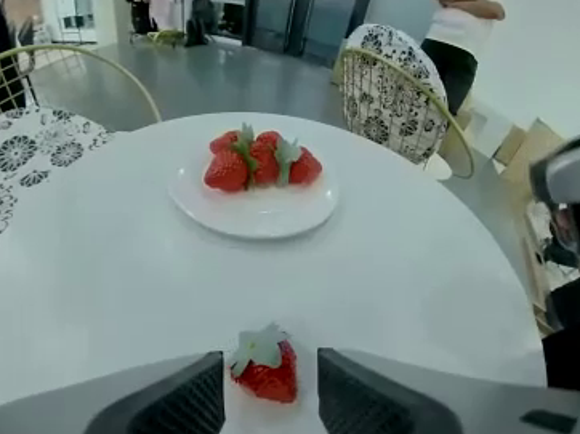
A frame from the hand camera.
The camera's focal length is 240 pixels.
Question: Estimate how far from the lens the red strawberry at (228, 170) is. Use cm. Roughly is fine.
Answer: 18 cm

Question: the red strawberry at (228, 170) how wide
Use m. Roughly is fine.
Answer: 0.03 m

